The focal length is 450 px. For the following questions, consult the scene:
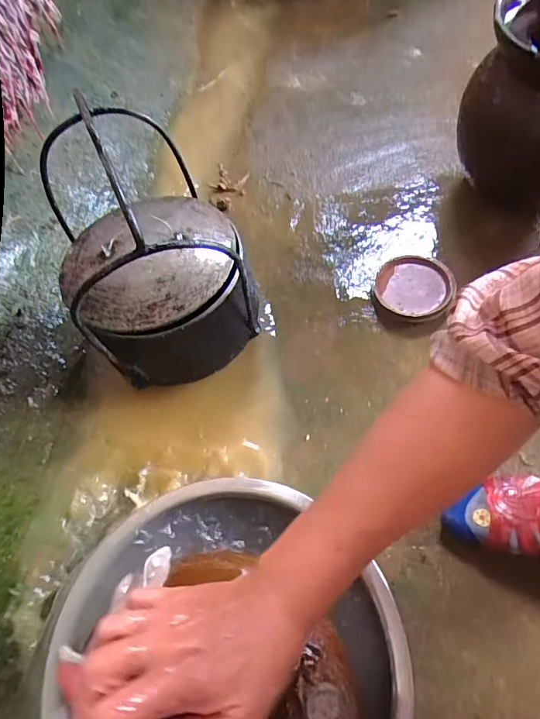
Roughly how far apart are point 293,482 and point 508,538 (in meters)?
0.263

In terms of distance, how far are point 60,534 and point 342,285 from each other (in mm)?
559

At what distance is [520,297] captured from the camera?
25.6 cm

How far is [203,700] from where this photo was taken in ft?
0.869

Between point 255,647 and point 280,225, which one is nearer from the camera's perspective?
point 255,647

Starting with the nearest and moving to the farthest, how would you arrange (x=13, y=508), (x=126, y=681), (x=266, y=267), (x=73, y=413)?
1. (x=126, y=681)
2. (x=13, y=508)
3. (x=73, y=413)
4. (x=266, y=267)

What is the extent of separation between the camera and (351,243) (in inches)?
30.69

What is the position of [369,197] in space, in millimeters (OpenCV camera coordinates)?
(187, -304, 835)

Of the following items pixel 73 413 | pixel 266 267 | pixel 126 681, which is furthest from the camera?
pixel 266 267

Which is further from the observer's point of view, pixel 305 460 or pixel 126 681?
pixel 305 460

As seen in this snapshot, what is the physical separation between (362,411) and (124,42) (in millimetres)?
1102

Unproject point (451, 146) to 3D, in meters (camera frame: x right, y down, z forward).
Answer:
(0.352, -0.414, 0.861)

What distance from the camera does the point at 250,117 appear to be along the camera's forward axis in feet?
3.357

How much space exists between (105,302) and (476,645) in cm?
57.9

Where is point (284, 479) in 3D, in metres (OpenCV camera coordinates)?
(0.020, 0.164, 0.617)

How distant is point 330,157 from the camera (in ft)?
2.982

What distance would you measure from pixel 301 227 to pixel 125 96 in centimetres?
54.1

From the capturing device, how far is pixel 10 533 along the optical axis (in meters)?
0.590

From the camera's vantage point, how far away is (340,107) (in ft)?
3.196

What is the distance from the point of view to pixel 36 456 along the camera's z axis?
2.081ft

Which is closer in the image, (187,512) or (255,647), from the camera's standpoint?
(255,647)

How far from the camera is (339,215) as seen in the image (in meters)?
0.819

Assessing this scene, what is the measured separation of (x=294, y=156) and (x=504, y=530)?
76.8 centimetres
